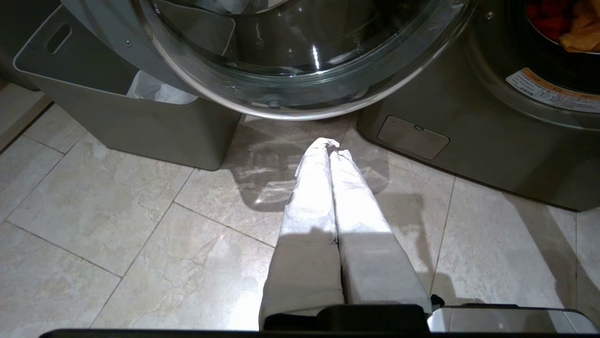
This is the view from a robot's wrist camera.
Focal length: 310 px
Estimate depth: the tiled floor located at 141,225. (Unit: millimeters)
Its depth is about 754 mm.
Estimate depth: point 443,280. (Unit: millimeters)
Its depth is about 740 mm.
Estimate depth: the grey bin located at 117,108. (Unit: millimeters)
Its depth is about 616 mm.
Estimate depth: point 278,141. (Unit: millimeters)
Its depth is about 887 mm.
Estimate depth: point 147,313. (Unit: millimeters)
Its depth is about 667 mm.
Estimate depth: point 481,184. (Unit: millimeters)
Its depth is about 867 mm.
